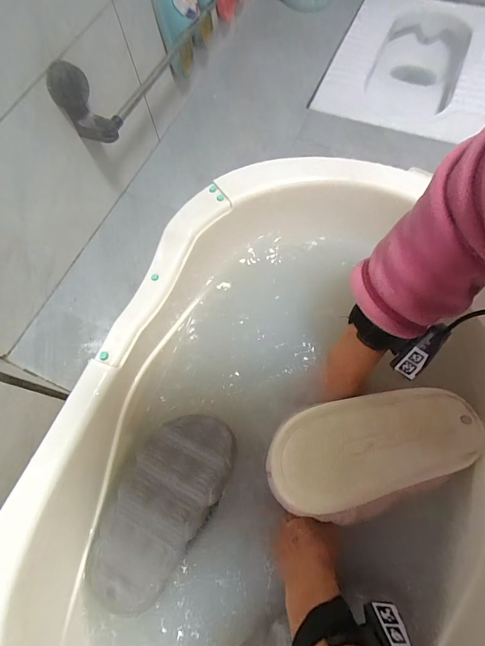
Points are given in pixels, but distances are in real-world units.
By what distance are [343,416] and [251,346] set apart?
159 millimetres

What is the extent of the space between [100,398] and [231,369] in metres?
0.180

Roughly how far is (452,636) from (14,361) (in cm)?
72.2

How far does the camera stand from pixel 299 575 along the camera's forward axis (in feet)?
1.129

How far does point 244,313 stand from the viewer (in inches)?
20.03

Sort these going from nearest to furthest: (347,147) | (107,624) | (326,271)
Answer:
(107,624), (326,271), (347,147)

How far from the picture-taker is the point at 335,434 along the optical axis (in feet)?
1.339

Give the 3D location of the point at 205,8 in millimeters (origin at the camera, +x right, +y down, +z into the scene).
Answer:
(-76, -648, 692)

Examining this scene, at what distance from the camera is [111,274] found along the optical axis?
664 mm

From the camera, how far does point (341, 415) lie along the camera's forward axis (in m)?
0.418

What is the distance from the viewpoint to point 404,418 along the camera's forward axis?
407 mm

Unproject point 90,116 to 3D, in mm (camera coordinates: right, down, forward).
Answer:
(-255, -347, 564)

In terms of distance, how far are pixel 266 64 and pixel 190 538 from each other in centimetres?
120.0

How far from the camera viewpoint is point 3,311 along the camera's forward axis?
57.5cm

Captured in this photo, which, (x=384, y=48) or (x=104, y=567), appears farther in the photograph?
(x=384, y=48)

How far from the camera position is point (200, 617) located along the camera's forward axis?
1.244 ft

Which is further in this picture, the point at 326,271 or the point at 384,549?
the point at 326,271

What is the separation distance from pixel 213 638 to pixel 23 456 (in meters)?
0.320

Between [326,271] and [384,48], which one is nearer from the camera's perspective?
[326,271]

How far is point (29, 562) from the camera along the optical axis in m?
0.326

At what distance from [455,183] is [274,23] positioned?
1025 millimetres

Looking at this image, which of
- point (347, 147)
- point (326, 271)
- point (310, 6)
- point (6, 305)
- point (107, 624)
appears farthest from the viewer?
point (310, 6)

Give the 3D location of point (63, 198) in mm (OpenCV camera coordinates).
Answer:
(-325, -227, 611)
